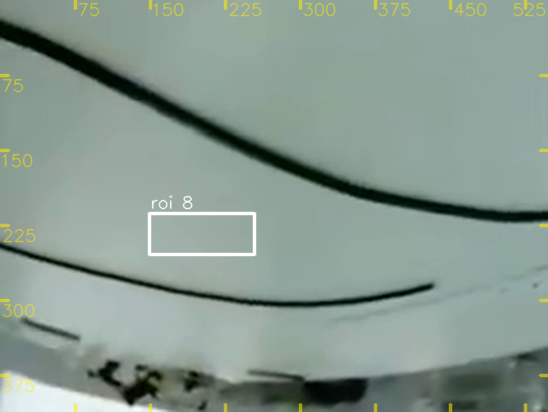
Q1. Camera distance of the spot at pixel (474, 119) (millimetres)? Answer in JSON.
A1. {"result_mm": 175}

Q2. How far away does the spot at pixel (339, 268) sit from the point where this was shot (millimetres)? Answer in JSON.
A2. {"result_mm": 351}

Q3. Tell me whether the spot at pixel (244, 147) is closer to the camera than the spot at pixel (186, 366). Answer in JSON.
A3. {"result": true}

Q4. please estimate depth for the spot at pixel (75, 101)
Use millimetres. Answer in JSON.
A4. {"result_mm": 186}

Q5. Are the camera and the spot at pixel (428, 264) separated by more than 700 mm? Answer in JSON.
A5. {"result": false}

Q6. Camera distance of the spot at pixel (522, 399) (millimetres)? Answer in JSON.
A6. {"result_mm": 4669}

